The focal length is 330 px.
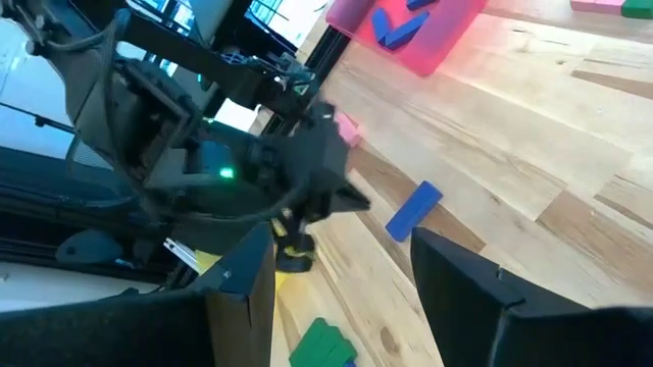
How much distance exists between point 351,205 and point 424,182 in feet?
0.309

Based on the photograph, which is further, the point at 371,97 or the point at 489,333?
the point at 371,97

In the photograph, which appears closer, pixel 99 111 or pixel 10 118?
pixel 99 111

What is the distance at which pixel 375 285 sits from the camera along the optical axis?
40.6 cm

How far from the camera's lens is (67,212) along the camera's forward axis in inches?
22.52

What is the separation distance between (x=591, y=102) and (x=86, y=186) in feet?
9.372

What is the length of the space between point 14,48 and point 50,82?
27.5cm

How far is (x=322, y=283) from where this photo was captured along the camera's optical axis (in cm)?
47.3

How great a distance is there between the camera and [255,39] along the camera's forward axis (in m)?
0.953

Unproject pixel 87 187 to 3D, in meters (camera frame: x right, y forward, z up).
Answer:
(-1.751, 2.333, -0.022)

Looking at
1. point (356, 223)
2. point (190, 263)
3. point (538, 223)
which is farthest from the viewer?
point (190, 263)

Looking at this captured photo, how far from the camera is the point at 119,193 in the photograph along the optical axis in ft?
7.764

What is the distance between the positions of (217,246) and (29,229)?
2900mm

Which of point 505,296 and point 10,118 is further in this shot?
point 10,118

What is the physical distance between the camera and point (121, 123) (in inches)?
9.45

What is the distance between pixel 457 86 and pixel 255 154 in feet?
0.906

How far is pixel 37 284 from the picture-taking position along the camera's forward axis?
2425 mm

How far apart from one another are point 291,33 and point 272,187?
2938 mm

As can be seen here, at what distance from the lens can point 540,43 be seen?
1.166 ft

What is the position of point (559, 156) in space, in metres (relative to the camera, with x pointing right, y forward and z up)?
(0.211, 0.306, 0.026)

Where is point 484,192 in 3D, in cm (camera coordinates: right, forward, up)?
(15.9, 34.7, -0.9)

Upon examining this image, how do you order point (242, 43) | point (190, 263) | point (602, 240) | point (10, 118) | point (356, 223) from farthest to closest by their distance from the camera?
point (10, 118)
point (242, 43)
point (190, 263)
point (356, 223)
point (602, 240)

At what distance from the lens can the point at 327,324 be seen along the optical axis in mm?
435
